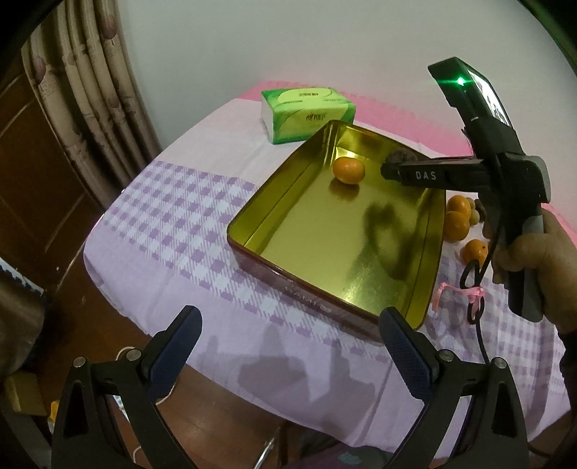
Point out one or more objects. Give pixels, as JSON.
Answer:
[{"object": "tray", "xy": [309, 300]}]

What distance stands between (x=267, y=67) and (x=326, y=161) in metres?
0.410

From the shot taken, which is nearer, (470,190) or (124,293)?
(470,190)

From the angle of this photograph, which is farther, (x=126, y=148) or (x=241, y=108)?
(x=126, y=148)

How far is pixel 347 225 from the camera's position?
238 millimetres

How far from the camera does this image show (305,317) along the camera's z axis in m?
0.187

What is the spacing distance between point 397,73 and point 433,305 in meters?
0.481

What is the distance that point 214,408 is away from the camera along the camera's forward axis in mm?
563

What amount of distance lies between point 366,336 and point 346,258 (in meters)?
0.080

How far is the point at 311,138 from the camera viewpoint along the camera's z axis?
246 millimetres

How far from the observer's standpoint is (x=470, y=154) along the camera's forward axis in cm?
34.4

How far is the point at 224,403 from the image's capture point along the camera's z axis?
57.6cm

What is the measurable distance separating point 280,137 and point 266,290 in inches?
8.91

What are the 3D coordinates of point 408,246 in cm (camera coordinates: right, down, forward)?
(13.4, 0.3, 22.5)

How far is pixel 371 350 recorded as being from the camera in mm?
171

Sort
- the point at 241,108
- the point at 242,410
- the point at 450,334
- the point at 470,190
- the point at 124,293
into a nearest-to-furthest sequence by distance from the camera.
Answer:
the point at 470,190 < the point at 450,334 < the point at 124,293 < the point at 241,108 < the point at 242,410

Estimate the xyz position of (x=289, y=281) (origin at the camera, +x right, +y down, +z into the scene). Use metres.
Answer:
(0.000, 0.028, 0.161)

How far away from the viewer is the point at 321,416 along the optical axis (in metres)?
0.143
